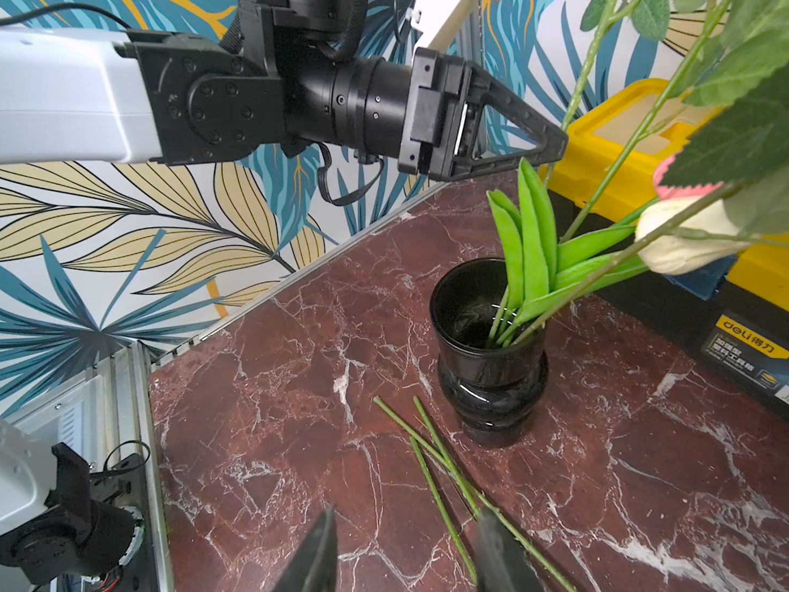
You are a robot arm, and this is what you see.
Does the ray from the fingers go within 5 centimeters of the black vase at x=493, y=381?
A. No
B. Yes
A. No
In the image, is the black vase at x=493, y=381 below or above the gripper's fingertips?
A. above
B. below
A. above
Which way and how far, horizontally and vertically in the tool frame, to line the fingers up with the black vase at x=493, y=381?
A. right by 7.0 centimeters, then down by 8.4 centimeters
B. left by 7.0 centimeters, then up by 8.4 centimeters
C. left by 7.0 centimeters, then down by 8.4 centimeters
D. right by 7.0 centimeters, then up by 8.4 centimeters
A. right by 7.0 centimeters, then down by 8.4 centimeters
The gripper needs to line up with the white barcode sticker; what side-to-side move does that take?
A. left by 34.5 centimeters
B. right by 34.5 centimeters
B. right by 34.5 centimeters
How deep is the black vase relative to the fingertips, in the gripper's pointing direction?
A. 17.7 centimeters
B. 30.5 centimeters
A. 17.7 centimeters
